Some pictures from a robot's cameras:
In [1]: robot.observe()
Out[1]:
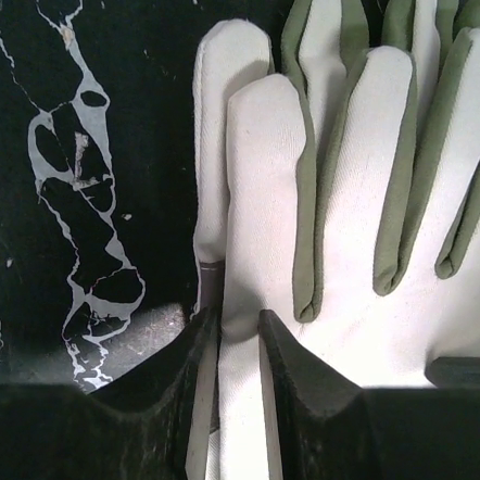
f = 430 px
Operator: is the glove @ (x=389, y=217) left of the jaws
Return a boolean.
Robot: false
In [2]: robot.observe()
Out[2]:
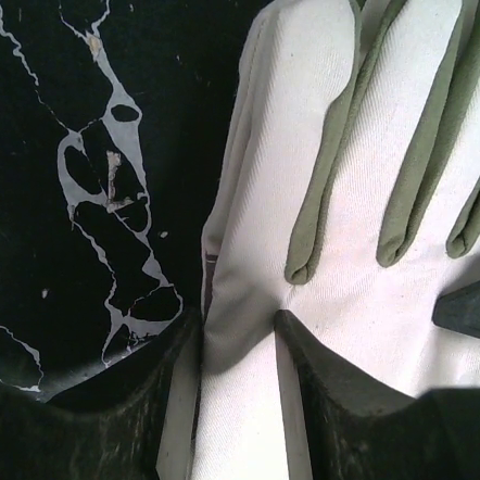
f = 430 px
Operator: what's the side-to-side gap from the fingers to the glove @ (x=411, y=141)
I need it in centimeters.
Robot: 5.5 cm to the right
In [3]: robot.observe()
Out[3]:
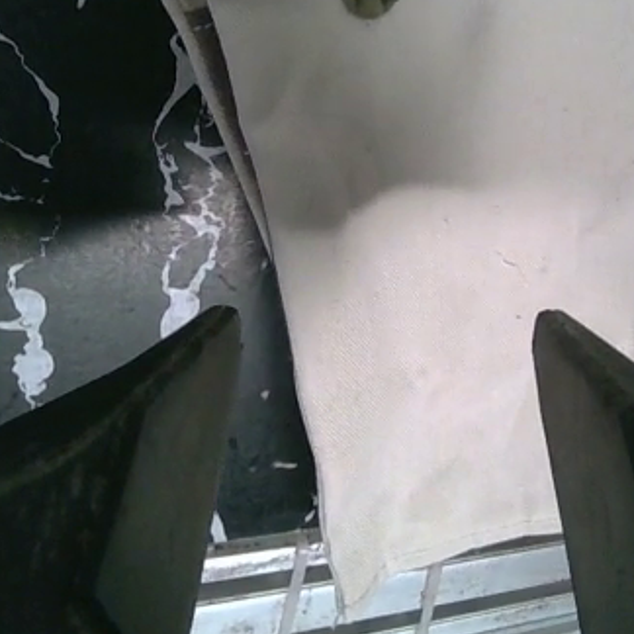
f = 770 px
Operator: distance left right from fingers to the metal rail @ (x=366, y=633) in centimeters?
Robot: 0.7 cm to the left
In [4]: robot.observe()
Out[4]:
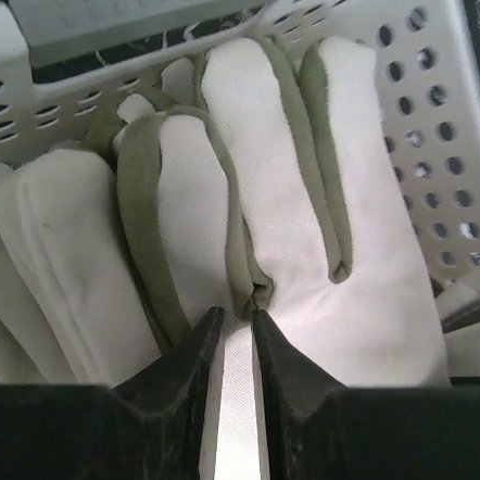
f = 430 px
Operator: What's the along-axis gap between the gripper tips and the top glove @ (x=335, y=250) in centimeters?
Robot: 2.0 cm
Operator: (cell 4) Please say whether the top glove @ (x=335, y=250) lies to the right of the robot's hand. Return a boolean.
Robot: true
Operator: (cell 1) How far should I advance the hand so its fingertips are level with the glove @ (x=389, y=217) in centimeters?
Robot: 2.9 cm
